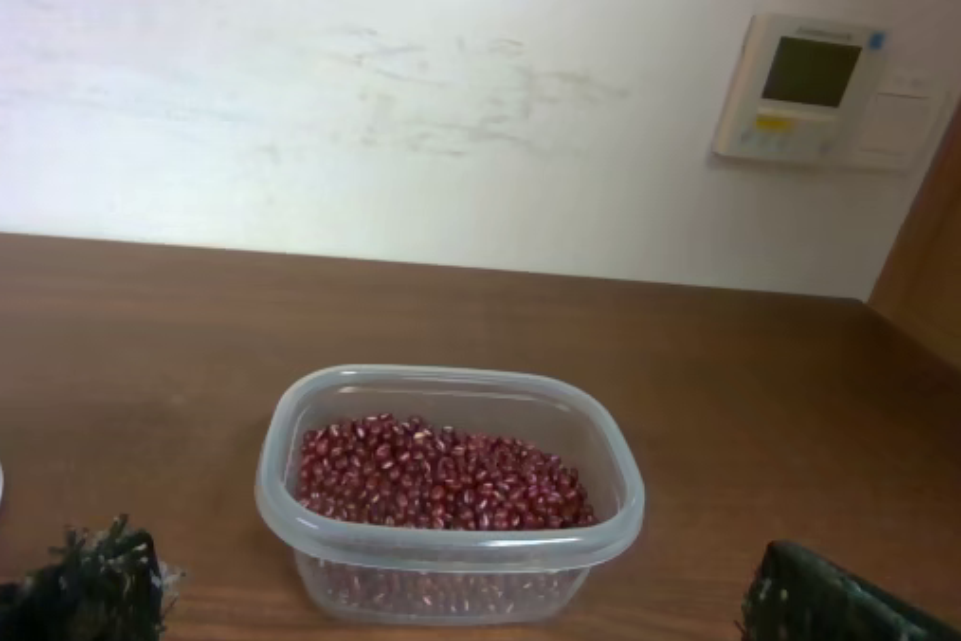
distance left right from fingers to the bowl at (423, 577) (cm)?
Left by 1.6cm
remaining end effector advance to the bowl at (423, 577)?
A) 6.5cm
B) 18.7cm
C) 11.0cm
C
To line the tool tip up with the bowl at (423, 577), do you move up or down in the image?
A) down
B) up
A
